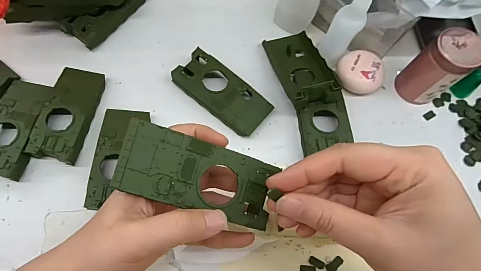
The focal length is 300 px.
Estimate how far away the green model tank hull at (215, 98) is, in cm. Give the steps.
Opposite edges: (177, 66), (256, 128)
True size ~ 10.7 cm
Apparent size = sqrt((256 - 177)**2 + (128 - 66)**2) = 100 px
Distance = focal length * true size / apparent size = 300 * 10.7 / 100 = 32.1 cm
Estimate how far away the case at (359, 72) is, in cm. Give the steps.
Opposite edges: (336, 72), (384, 72)
True size ~ 5.2 cm
Apparent size = 384 - 336 = 48 px
Distance = focal length * true size / apparent size = 300 * 5.2 / 48 = 32.5 cm
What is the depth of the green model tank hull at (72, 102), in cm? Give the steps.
Opposite edges: (83, 70), (50, 157)
True size ~ 9.5 cm
Apparent size = sqrt((83 - 50)**2 + (157 - 70)**2) = 93 px
Distance = focal length * true size / apparent size = 300 * 9.5 / 93 = 30.6 cm
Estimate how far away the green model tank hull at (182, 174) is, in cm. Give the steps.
Opposite edges: (119, 152), (267, 195)
True size ~ 9.9 cm
Apparent size = sqrt((267 - 119)**2 + (195 - 152)**2) = 154 px
Distance = focal length * true size / apparent size = 300 * 9.9 / 154 = 19.3 cm
